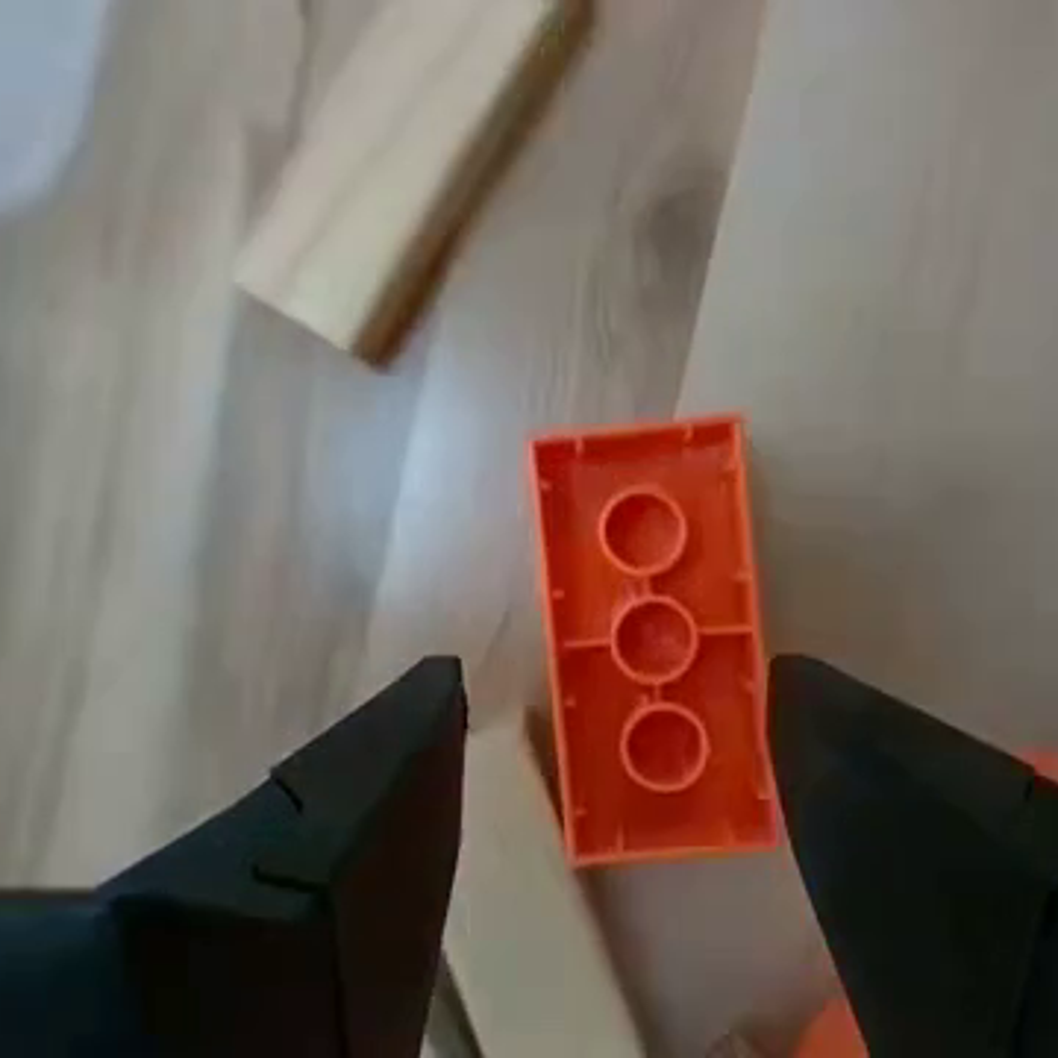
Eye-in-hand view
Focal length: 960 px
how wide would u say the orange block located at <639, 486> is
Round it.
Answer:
3 cm
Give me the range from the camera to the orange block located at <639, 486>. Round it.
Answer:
14 cm
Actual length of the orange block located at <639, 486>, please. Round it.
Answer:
6 cm
